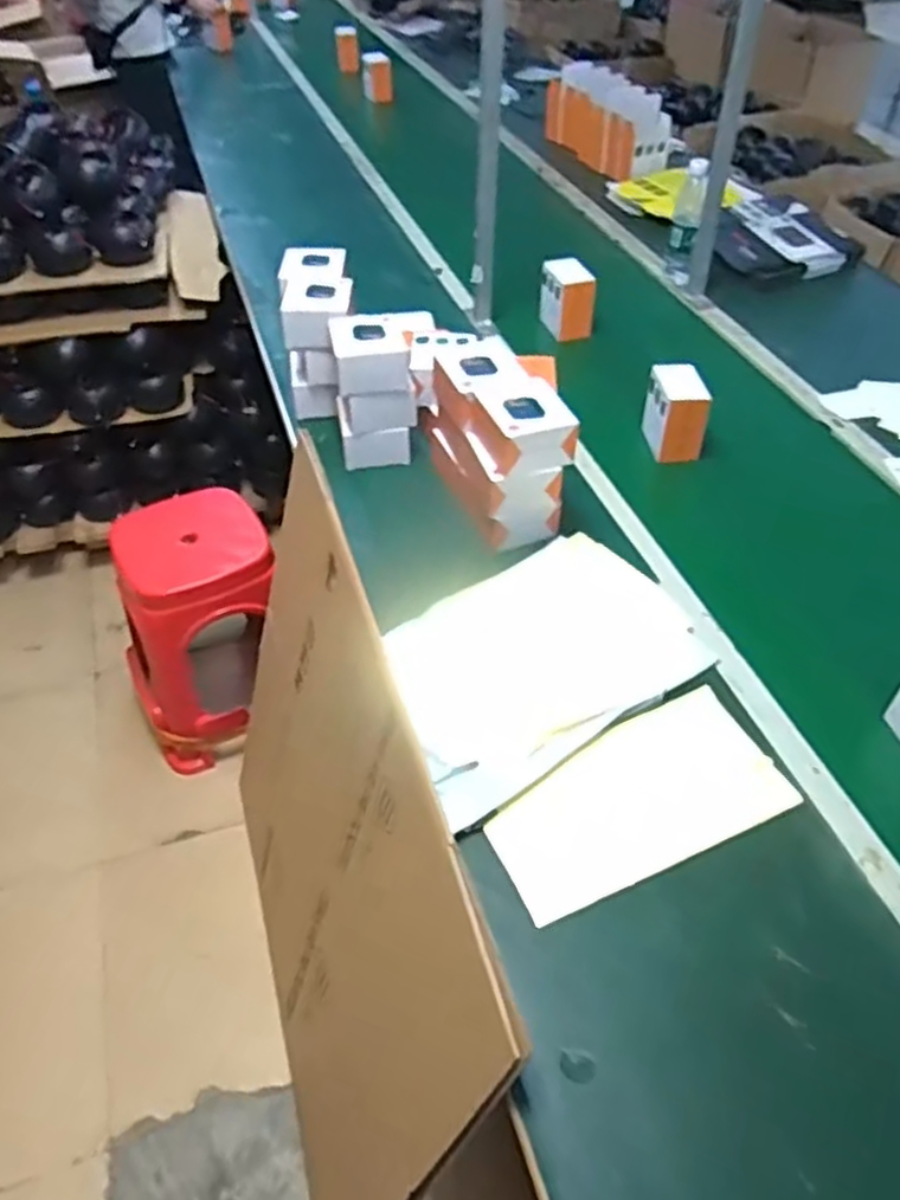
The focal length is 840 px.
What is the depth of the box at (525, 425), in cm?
107.3
